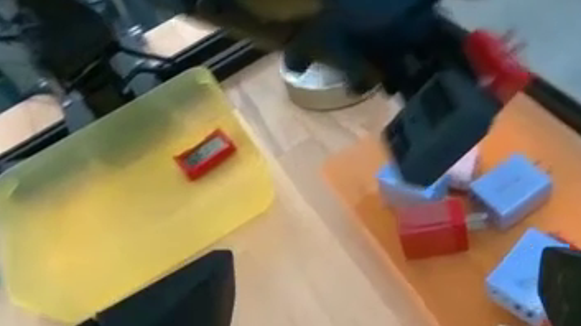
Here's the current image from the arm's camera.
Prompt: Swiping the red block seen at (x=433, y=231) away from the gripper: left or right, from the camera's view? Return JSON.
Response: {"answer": "right"}

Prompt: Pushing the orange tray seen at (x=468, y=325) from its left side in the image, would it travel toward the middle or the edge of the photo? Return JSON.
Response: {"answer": "the edge"}

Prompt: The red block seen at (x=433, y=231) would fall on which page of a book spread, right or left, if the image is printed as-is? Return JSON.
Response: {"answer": "right"}

